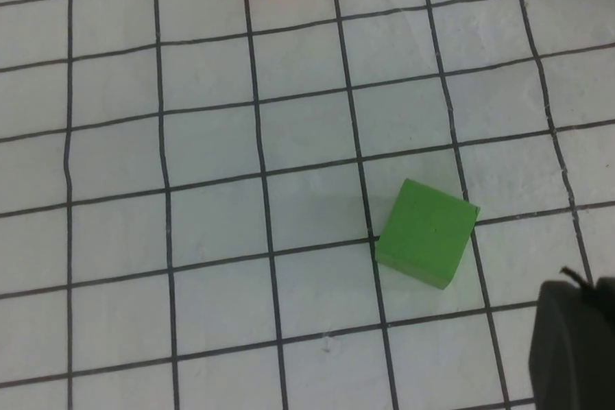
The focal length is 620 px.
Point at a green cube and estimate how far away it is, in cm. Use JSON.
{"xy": [426, 232], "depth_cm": 26.2}
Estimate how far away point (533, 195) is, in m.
0.301
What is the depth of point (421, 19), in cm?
33.2
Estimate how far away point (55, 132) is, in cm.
31.7
